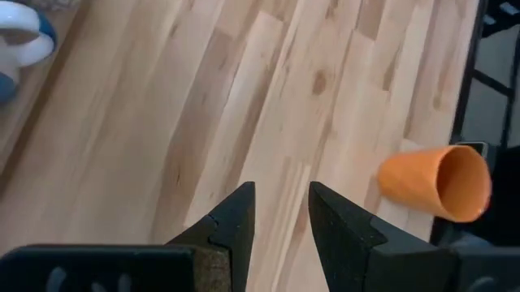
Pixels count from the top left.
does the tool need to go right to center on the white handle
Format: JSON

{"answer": false}

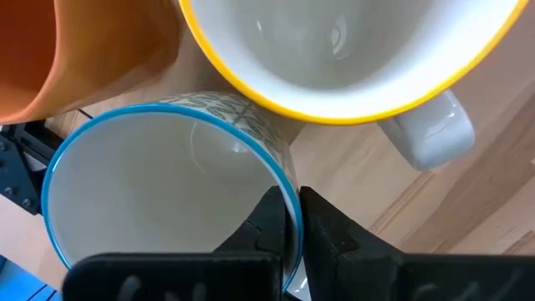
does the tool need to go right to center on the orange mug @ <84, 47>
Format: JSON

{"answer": false}

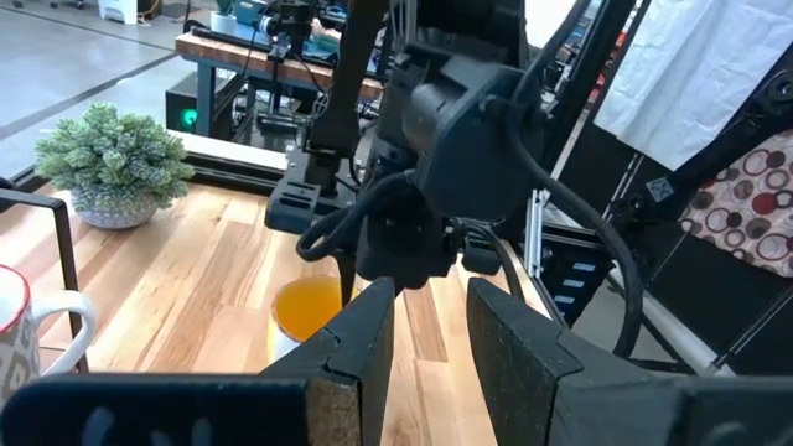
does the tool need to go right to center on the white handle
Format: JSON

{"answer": false}

